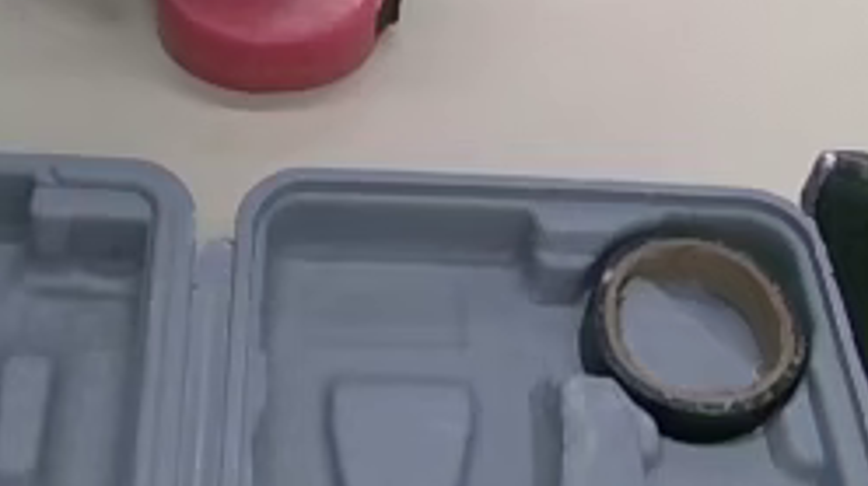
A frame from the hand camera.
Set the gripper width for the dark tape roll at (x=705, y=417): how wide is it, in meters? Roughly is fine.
The real width of the dark tape roll at (x=705, y=417) is roughly 0.04 m.
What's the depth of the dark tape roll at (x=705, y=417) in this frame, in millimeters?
The dark tape roll at (x=705, y=417) lies at roughly 250 mm from the camera.
